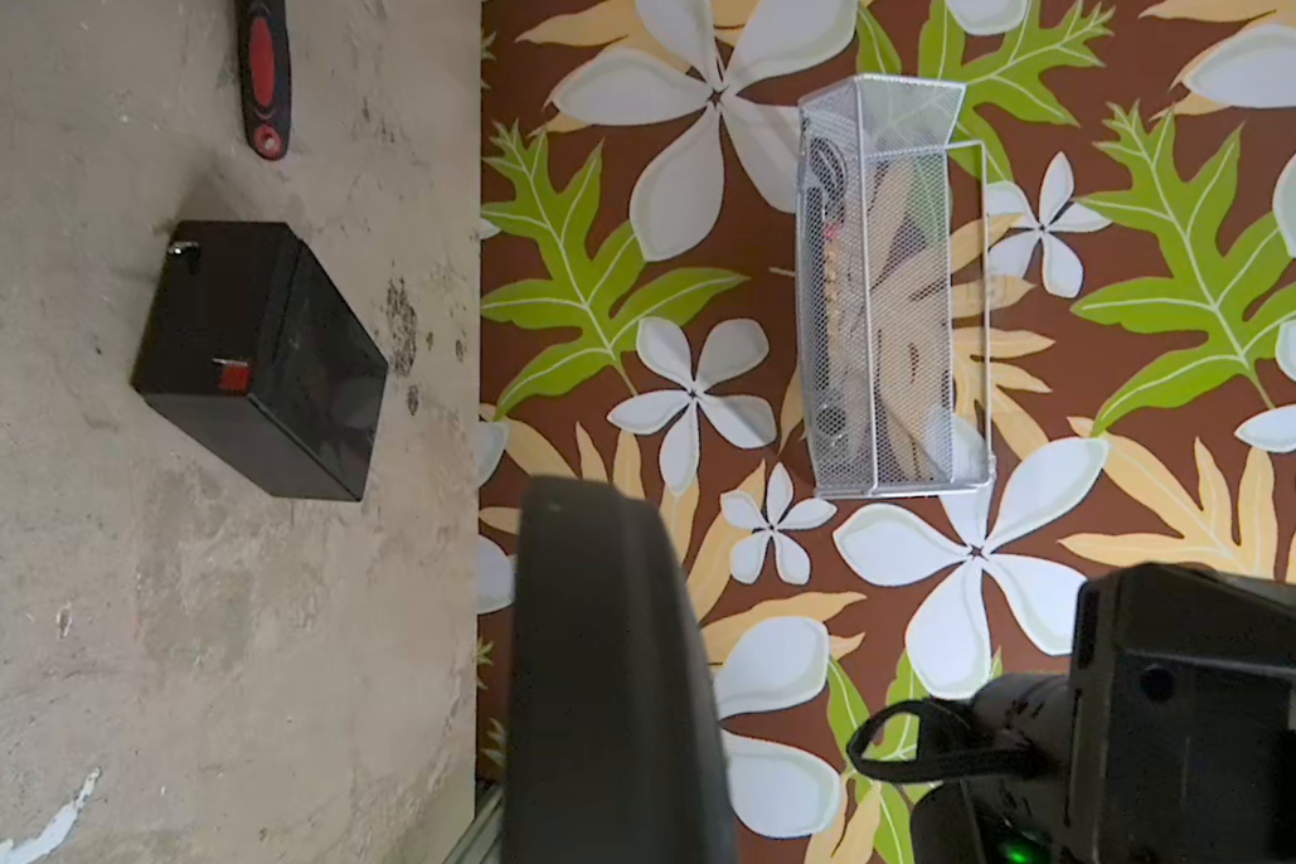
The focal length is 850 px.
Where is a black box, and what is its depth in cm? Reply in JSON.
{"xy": [262, 365], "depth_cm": 30.6}
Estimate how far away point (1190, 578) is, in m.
0.201
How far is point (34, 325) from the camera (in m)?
0.263
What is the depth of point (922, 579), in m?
0.720
